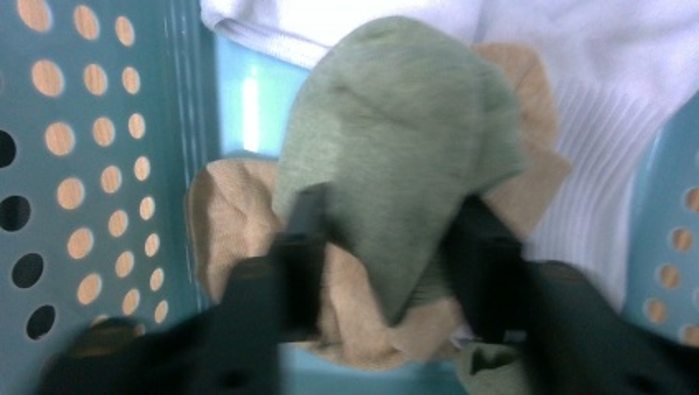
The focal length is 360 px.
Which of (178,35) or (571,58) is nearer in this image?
(571,58)

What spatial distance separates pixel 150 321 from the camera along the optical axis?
138 millimetres

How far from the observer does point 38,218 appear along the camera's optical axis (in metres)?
0.089

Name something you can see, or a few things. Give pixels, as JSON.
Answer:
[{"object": "grey-green sock", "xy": [396, 155]}]

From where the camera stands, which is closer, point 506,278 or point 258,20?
point 506,278

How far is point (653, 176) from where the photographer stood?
135 millimetres

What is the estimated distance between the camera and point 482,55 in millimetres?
108

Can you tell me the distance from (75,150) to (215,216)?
56mm

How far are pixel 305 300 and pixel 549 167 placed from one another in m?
0.085

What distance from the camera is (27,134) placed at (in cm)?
8.5

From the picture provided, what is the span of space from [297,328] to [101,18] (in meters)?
0.104

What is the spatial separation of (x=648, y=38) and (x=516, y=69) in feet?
0.121

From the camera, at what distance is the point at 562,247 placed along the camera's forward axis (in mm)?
137

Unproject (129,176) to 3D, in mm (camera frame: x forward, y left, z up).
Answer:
(120, 74, 7)

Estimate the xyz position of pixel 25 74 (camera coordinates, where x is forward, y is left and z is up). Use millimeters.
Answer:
(83, 76, 29)

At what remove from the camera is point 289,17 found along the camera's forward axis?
0.123 meters

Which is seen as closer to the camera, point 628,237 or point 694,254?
point 694,254

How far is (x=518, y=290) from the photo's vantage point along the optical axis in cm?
7.3
